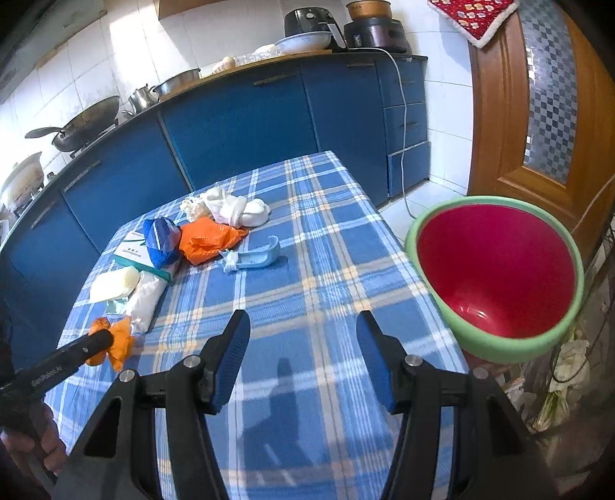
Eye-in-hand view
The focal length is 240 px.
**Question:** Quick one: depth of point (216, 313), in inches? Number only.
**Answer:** 8.2

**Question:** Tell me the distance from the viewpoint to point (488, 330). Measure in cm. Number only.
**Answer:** 34.4

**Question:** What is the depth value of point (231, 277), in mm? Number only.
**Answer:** 239

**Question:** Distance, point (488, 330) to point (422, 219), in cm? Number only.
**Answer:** 29.6

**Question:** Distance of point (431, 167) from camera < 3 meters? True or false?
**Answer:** true

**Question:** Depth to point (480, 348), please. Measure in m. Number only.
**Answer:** 0.153

